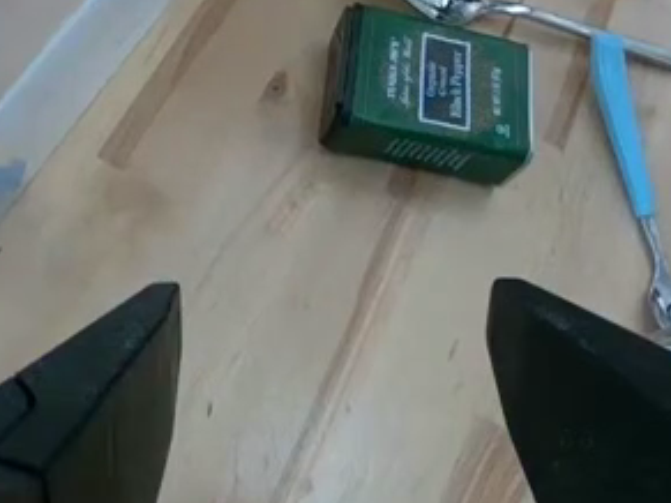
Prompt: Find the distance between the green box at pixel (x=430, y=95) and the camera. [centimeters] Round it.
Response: 30 cm

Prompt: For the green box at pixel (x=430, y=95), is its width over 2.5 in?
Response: yep

